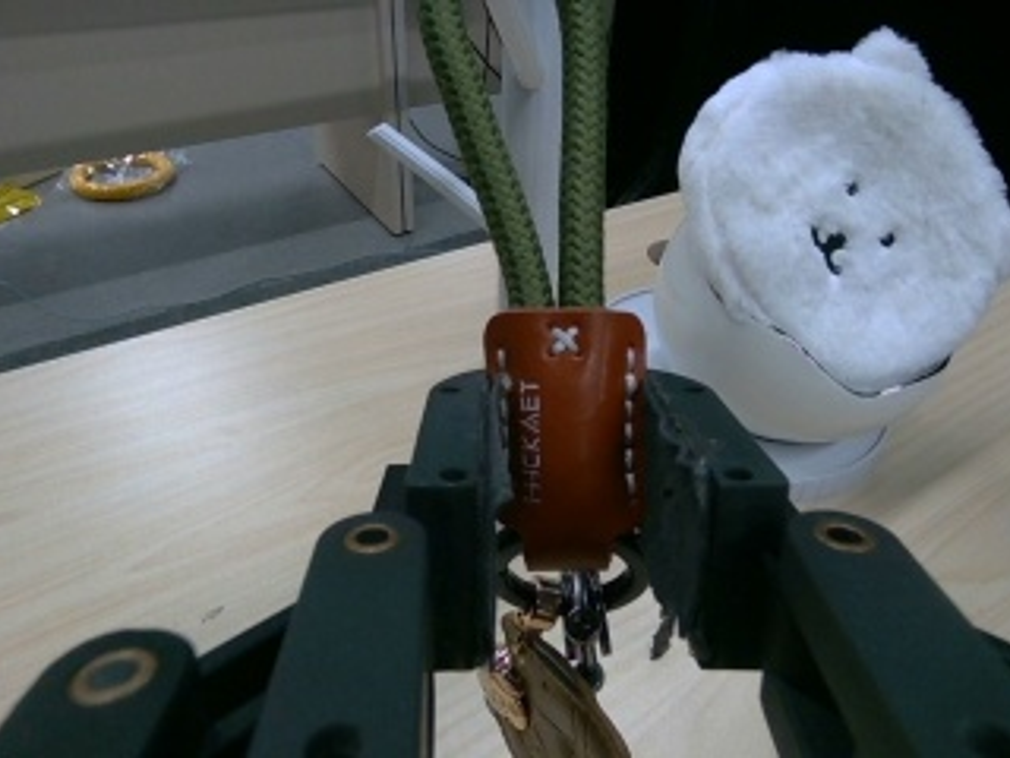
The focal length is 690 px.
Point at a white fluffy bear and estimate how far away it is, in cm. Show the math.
Pixel: (844, 228)
Opposite edges: (733, 77), (958, 342)
Span in the image = sqrt((958 - 733)^2 + (342 - 77)^2) = 348 px
Actual span ≈ 14.4 cm
Depth = focal length * actual span / span in the image = 690 * 14.4 / 348 = 28.6 cm
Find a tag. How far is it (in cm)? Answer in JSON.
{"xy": [550, 671], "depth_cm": 9.4}
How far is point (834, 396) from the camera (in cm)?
27.7
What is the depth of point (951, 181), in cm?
28.1
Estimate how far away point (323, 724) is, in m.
0.048
